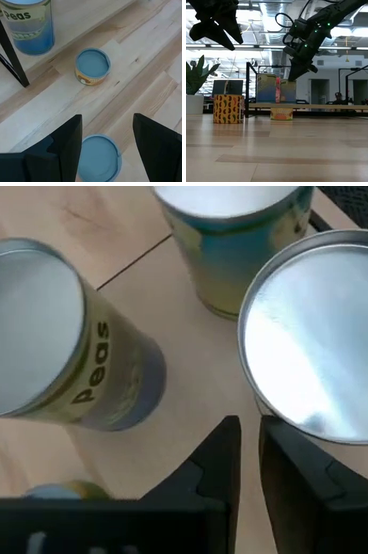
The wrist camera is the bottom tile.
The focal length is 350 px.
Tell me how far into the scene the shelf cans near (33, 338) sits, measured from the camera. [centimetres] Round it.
About 12 cm.

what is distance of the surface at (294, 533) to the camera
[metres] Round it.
Approximately 0.07 m.

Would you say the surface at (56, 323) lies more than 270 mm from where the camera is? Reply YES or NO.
NO

